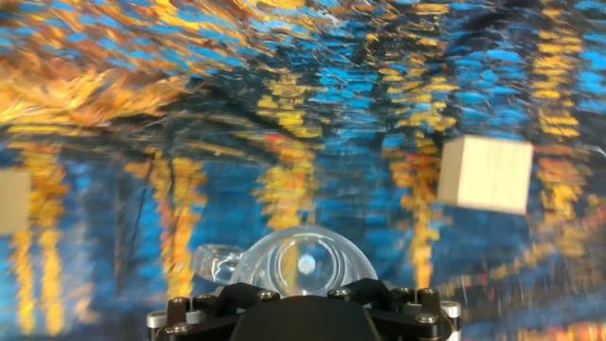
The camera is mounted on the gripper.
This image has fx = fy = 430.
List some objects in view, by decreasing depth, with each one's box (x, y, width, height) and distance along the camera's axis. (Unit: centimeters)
- wooden block: [0, 170, 30, 65], 41.4 cm
- wooden block: [437, 135, 96, 79], 37.5 cm

